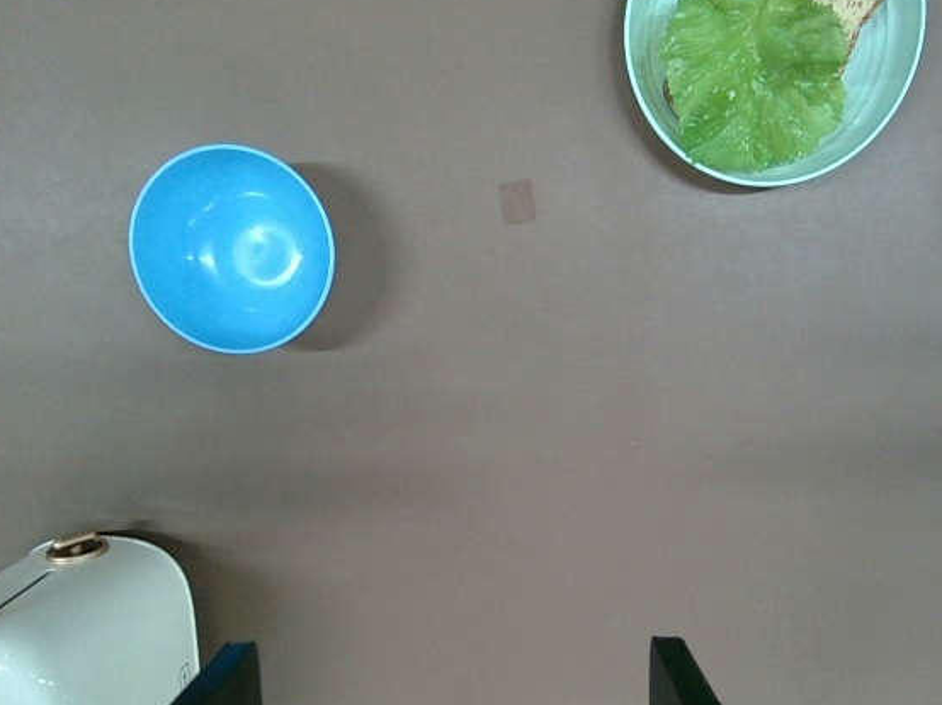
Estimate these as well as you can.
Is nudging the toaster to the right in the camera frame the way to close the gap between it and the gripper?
yes

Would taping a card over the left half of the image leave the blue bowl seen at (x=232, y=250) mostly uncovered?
no

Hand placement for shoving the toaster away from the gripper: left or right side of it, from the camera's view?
right

